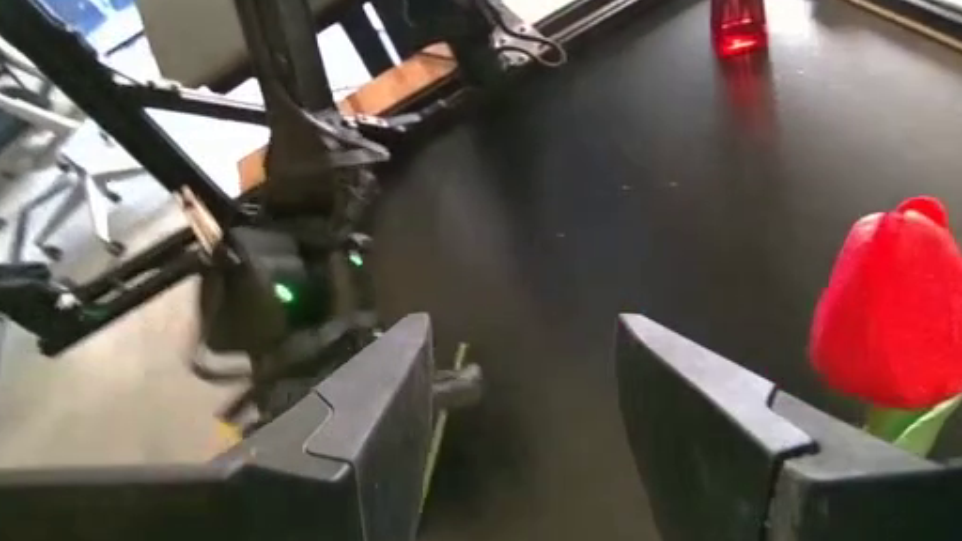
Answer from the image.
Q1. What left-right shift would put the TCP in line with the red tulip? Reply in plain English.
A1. The arm's lateral step to align the jaws with the red tulip is 7.6 cm to the right.

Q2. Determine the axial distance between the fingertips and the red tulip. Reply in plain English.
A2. The fingertips would draw level with the red tulip after a forward move of 1.6 cm.

